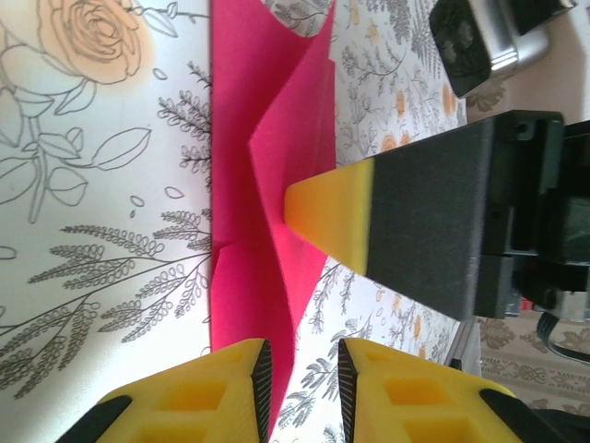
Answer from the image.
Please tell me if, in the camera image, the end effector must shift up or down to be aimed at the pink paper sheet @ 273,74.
up
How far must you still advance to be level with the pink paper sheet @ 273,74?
3.8 inches
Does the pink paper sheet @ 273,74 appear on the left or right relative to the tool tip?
left
